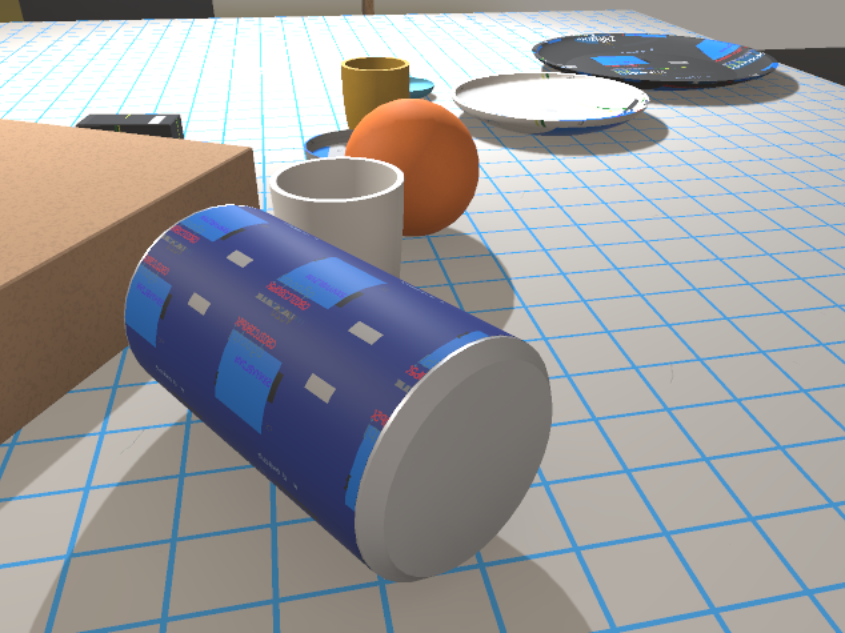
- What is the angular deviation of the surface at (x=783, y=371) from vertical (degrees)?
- About 90 deg
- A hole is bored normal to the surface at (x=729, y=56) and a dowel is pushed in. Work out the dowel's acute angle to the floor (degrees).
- About 68 deg
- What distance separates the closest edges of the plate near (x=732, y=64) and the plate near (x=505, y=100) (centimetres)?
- About 1.2 centimetres
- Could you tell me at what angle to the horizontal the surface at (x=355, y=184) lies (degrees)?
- About 87 deg
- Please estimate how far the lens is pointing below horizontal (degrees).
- About 30 deg
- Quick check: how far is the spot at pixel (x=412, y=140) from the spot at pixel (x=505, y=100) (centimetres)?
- About 29.2 centimetres
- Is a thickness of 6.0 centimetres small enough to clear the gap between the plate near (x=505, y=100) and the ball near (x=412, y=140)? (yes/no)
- Yes
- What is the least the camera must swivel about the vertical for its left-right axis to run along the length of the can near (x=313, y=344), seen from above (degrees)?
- About 47 deg
